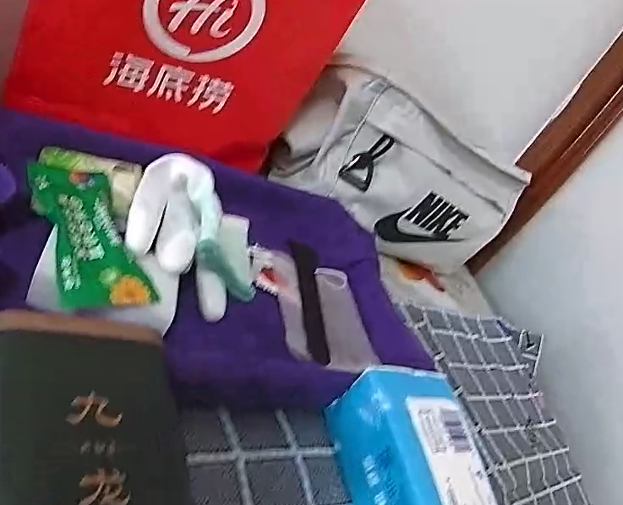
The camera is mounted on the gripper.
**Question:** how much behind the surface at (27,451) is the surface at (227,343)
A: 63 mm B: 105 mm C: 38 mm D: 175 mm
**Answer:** D

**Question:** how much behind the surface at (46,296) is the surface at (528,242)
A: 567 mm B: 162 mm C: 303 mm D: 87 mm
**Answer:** A

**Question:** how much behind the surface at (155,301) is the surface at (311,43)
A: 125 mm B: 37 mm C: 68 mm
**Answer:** A

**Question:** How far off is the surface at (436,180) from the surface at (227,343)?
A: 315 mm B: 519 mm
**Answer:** A

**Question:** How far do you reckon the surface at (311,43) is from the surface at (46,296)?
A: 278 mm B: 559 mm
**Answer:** A

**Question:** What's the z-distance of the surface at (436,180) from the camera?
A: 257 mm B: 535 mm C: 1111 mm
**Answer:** B

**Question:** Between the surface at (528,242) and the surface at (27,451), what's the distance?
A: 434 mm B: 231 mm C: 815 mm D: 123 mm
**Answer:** C

